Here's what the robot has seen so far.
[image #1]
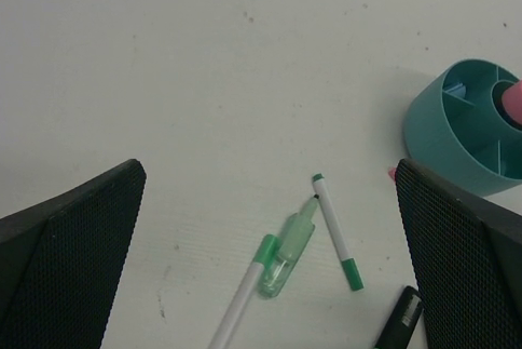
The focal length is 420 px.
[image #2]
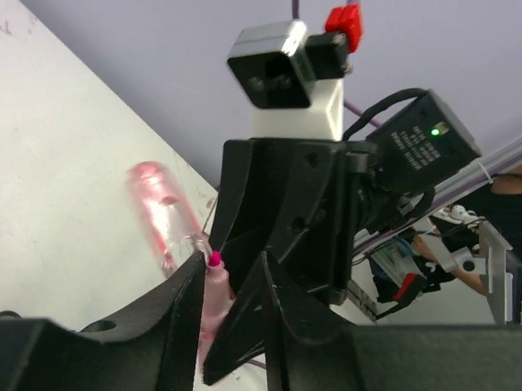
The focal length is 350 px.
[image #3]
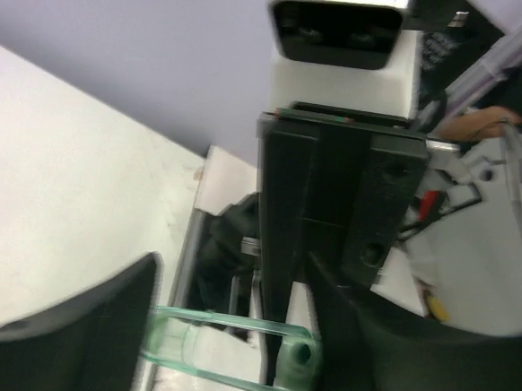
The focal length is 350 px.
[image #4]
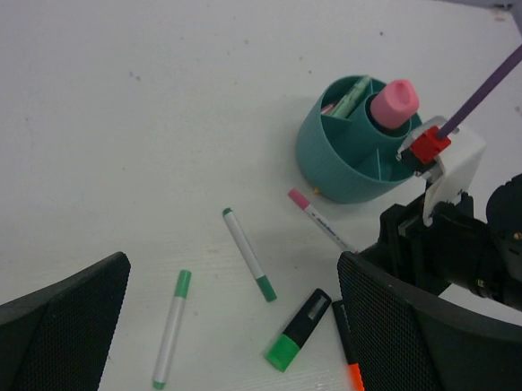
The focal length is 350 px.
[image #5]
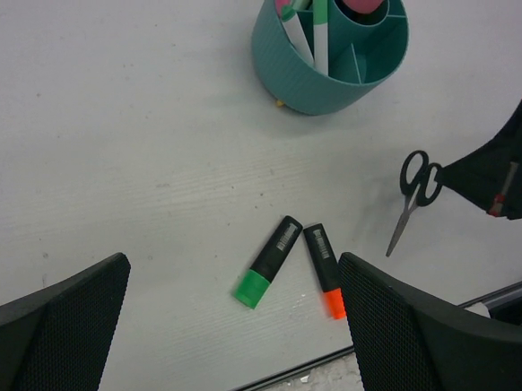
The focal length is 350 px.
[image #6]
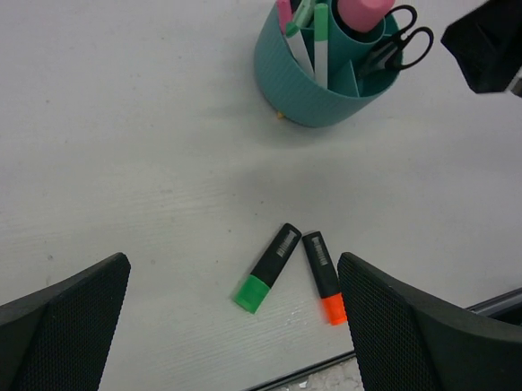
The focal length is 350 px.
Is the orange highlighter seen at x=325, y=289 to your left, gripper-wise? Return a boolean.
False

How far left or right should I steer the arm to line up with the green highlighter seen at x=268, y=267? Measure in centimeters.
2.9 centimetres right.

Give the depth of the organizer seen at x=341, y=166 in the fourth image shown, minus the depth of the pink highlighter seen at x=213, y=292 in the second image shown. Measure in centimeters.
23.0 centimetres.

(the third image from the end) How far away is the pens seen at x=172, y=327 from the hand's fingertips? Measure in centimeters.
25.0 centimetres.

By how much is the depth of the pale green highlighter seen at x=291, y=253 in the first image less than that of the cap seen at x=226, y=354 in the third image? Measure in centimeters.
6.8 centimetres.

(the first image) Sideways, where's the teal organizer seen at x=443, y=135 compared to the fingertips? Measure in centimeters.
17.1 centimetres right.

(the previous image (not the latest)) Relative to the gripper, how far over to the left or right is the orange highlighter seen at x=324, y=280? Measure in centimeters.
9.1 centimetres right.

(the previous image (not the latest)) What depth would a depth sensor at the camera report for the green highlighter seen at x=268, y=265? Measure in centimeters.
35.9 centimetres.

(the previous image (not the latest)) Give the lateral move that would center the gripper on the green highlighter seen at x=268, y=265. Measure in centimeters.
2.9 centimetres right.

